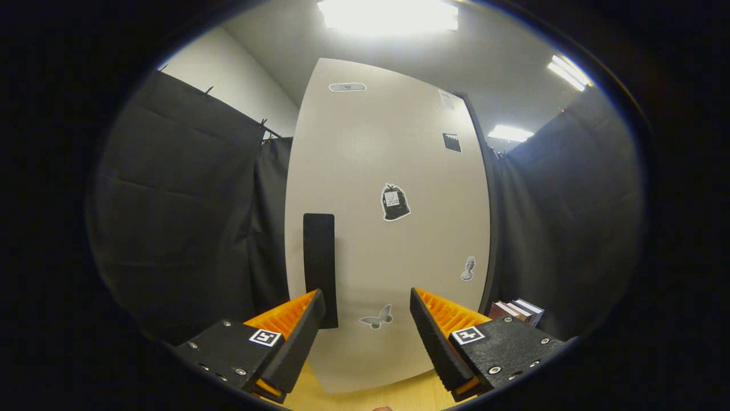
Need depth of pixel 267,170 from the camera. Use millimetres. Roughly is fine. 1192 mm
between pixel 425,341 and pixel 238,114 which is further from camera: pixel 238,114
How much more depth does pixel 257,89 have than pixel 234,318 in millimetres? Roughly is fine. 775 mm
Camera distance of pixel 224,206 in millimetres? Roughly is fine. 886 mm
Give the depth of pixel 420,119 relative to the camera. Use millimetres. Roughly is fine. 281 mm
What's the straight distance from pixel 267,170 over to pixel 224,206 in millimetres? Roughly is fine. 455 mm
